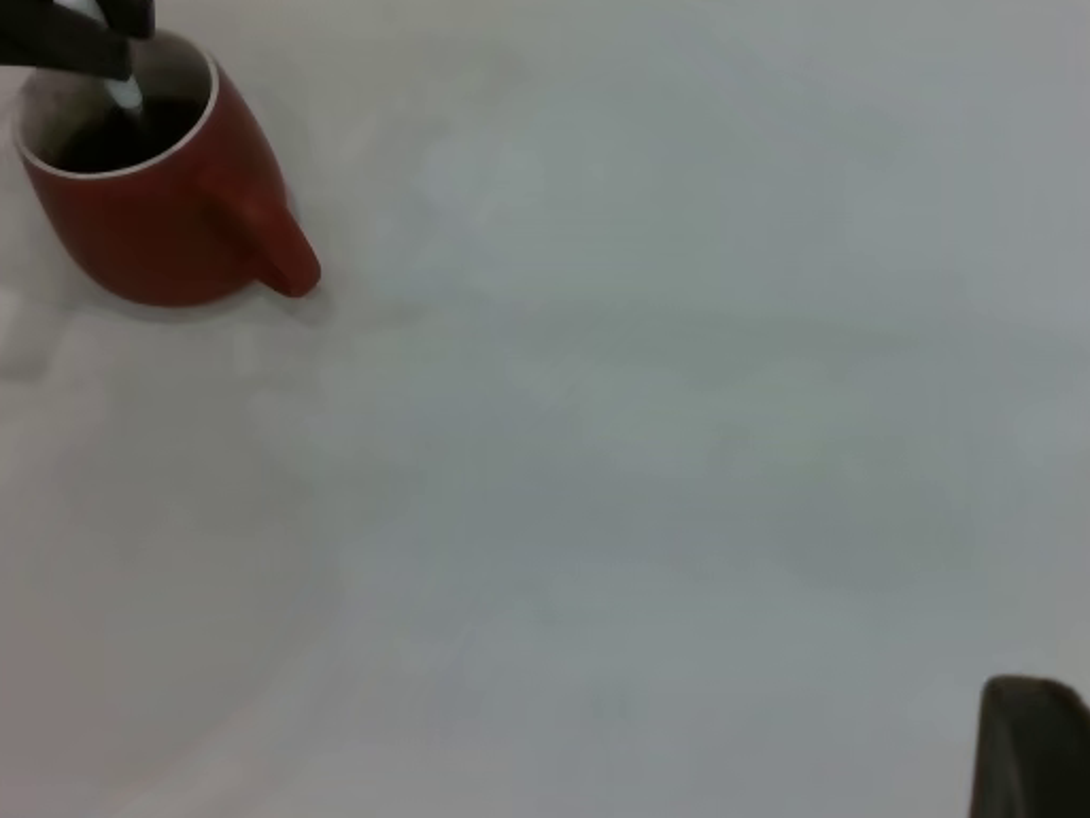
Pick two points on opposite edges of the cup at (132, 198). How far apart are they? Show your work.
Physical span: about 9.1 cm
Endpoints: (56, 231), (267, 142)
Span in pixels = sqrt((267 - 56)^2 + (231 - 142)^2) = 229 px
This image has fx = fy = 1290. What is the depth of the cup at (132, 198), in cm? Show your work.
Distance from the camera = focal length * physical span / span in pixels = 1290 * 9.1 / 229 = 51.3 cm
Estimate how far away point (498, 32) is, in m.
0.661
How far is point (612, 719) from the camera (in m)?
0.484
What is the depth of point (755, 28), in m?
0.660
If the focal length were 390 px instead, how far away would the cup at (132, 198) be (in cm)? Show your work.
Distance from the camera = focal length * physical span / span in pixels = 390 * 9.1 / 229 = 15.5 cm
